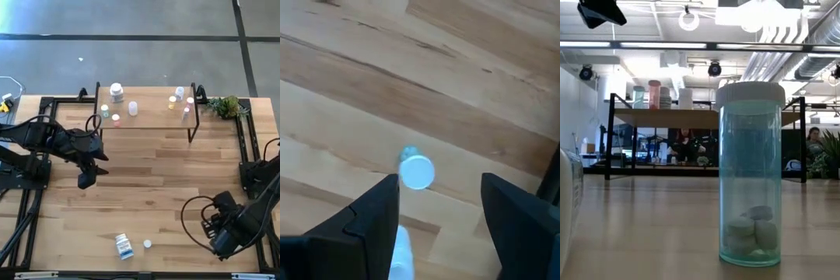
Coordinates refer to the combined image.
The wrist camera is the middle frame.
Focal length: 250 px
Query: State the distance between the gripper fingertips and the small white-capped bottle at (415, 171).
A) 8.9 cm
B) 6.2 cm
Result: A
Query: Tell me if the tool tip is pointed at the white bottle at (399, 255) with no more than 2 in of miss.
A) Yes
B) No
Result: B
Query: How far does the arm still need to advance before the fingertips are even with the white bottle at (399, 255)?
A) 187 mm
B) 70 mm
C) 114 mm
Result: B
